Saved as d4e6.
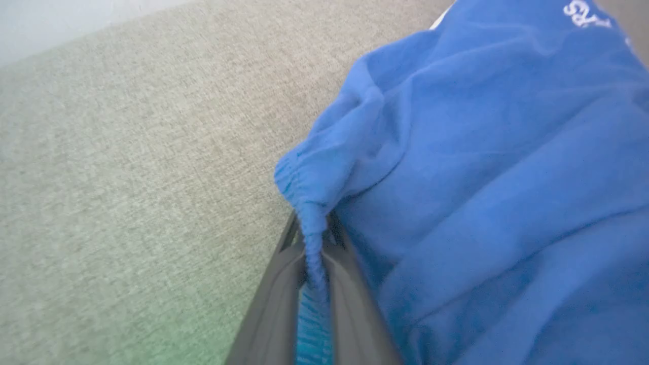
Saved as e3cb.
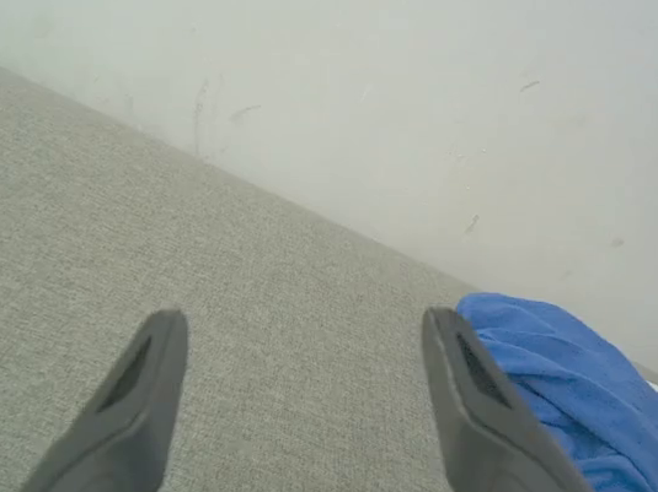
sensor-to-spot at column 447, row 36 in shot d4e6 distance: 16.8 cm
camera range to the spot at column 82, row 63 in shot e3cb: 50.5 cm
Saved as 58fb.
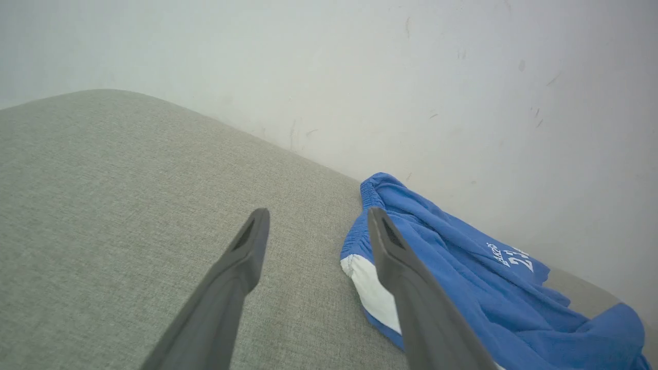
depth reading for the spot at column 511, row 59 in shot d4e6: 15.7 cm
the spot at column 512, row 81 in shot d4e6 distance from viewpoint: 15.3 cm
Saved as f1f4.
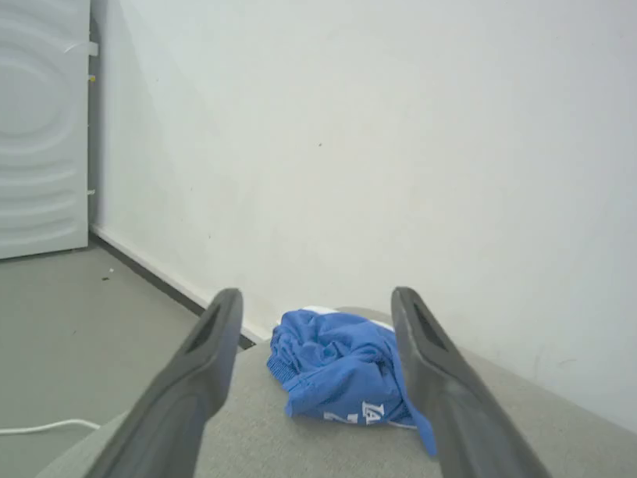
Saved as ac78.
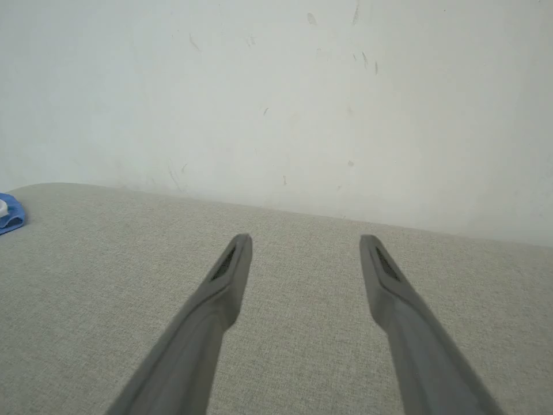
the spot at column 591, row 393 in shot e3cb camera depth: 26.0 cm
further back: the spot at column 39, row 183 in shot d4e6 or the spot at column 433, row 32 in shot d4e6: the spot at column 433, row 32 in shot d4e6
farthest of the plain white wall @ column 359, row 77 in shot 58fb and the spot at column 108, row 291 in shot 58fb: the plain white wall @ column 359, row 77 in shot 58fb
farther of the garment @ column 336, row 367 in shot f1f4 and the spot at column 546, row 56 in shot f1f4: the spot at column 546, row 56 in shot f1f4
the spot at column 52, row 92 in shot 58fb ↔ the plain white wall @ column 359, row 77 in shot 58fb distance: 68.4 cm
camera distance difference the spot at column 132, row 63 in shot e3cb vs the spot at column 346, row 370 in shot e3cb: 23.5 cm
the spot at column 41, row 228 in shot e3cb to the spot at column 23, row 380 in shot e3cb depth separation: 6.4 cm
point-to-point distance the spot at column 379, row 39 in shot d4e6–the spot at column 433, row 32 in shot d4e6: 3.7 cm
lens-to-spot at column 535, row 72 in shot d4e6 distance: 15.7 cm
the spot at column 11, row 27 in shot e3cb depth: 49.6 cm
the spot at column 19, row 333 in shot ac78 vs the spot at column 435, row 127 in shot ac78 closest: the spot at column 19, row 333 in shot ac78
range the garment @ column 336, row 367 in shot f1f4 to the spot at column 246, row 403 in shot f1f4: 10.7 cm
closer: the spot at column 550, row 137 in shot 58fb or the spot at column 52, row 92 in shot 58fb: the spot at column 550, row 137 in shot 58fb
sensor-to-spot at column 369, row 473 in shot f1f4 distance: 30.5 cm
